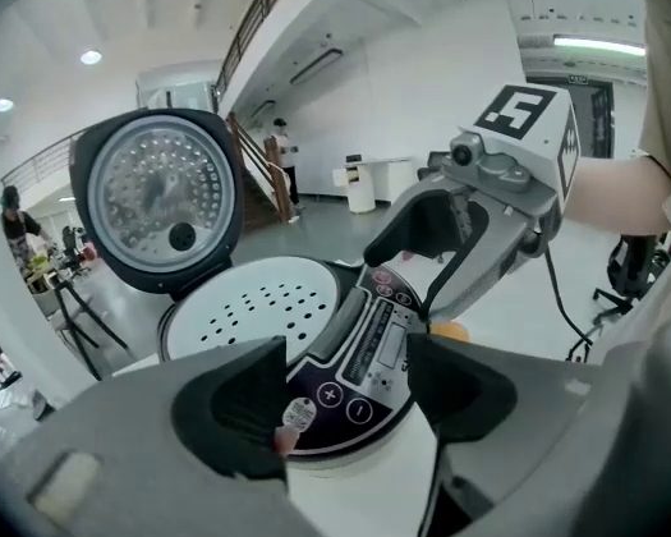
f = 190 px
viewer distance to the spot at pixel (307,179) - 4.18 m
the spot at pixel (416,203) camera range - 0.16 m
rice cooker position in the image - (371,342)
